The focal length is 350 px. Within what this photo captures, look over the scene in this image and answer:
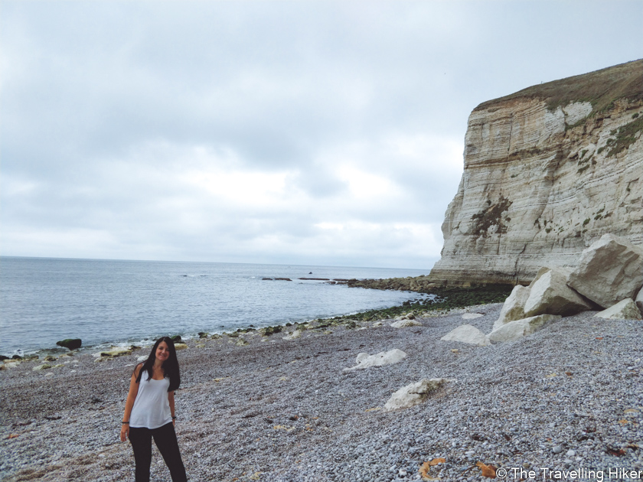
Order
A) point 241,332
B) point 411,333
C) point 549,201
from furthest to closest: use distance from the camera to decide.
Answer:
point 549,201
point 241,332
point 411,333

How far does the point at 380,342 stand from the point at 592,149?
101ft

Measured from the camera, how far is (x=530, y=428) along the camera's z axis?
14.5 feet

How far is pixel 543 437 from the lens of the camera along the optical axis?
4152 mm

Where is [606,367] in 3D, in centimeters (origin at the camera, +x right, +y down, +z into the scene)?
(487, 216, 598)

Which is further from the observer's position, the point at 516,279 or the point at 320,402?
the point at 516,279

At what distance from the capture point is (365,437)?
5477 millimetres

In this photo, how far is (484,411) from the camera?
5.13 m

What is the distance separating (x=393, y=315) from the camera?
1087 inches

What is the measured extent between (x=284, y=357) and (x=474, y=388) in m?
9.43

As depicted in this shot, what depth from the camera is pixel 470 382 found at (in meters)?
6.84

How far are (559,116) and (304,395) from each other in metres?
42.4

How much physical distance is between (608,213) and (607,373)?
96.1ft

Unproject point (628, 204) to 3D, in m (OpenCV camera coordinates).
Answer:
(23.09, -2.74, 26.36)

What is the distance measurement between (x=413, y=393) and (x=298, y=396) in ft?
9.66

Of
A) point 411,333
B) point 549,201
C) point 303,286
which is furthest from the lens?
point 303,286

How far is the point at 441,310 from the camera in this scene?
1094 inches

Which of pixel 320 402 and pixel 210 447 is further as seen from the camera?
pixel 320 402

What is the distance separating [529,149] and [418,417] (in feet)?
140

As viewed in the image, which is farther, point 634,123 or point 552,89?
point 552,89

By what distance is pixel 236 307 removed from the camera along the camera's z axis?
128ft

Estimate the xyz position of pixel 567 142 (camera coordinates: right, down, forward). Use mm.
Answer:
(25183, -10065, 35812)

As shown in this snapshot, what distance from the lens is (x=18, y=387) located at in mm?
11930
